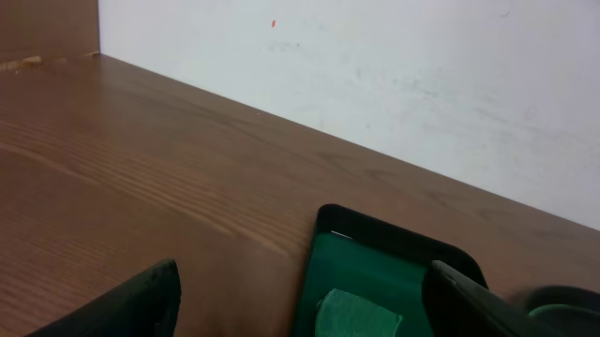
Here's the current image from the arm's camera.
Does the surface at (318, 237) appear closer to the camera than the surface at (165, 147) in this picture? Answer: yep
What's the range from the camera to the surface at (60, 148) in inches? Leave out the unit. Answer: 14.3
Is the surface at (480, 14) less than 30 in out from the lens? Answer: yep
